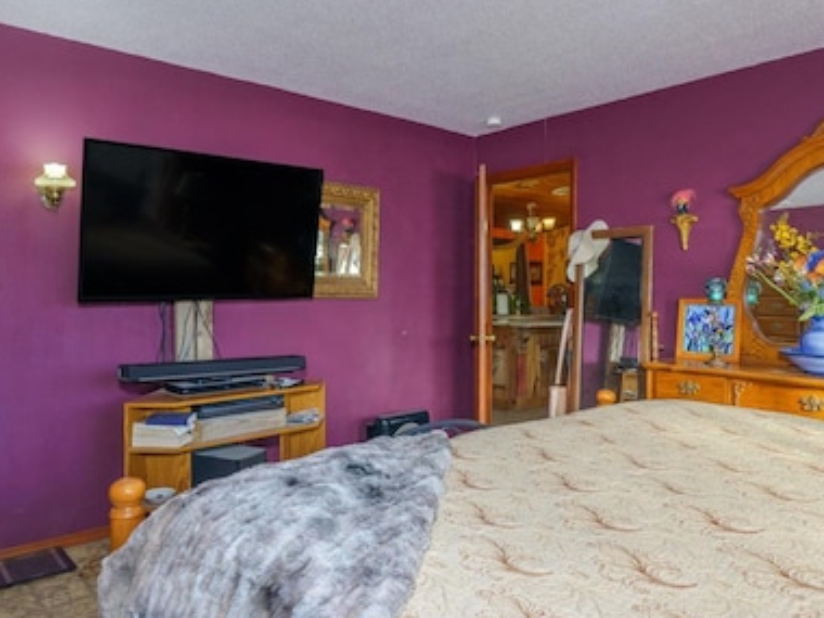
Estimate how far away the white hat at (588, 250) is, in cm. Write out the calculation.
Opposite edges: (590, 223), (586, 277)
Real span ≈ 35.1 cm
Span in the image = √((590 - 586)² + (277 - 223)²) = 54 px
Focal length ≈ 630 px
Distance from the camera = focal length × real span / span in the image = 630 × 35.1 / 54 = 409.5 cm
